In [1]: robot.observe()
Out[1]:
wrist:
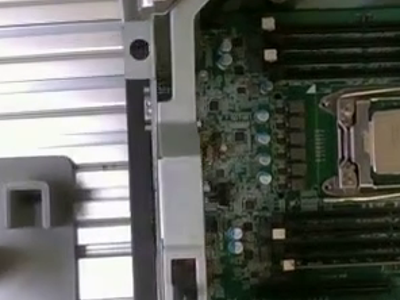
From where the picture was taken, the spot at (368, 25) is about 15.1 inches away.
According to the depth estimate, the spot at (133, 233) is 14.0 inches from the camera.
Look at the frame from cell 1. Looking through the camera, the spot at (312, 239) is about 14.2 inches away.
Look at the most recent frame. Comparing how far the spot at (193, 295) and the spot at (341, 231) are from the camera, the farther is the spot at (341, 231).
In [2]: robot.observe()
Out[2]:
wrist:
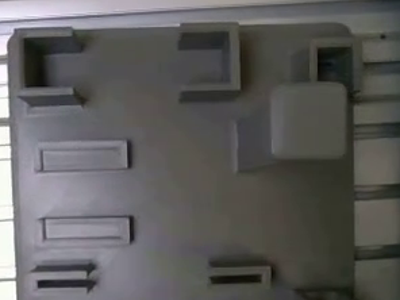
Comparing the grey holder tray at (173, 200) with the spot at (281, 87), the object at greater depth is the grey holder tray at (173, 200).
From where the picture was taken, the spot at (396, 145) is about 14.2 inches away.
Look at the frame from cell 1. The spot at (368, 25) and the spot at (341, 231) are 5.5 inches apart.
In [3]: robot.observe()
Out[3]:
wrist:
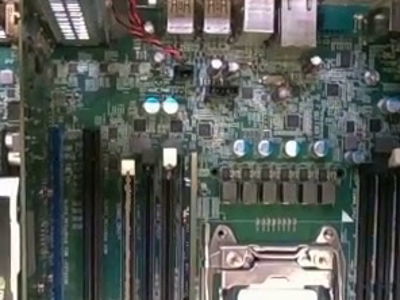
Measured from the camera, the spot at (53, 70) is 10.7 inches away.
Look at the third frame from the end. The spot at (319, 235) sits 14.2 inches from the camera.
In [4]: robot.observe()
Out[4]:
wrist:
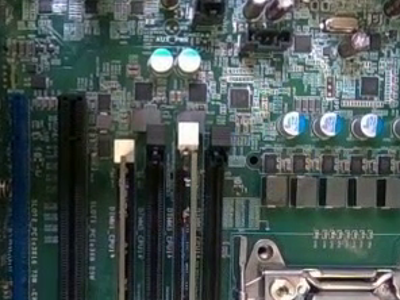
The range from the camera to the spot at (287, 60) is 7.7 inches.
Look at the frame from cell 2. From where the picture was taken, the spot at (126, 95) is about 13.3 inches away.
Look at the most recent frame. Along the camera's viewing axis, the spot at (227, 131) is 7.0 inches out.
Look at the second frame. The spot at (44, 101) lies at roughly 12.4 inches from the camera.
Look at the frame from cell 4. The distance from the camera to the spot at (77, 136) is 7.0 inches.
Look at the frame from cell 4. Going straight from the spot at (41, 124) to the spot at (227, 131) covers 2.5 inches.
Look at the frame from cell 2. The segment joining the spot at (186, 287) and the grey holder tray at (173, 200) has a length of 2.2 inches.
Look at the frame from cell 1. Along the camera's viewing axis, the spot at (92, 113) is 14.9 inches out.
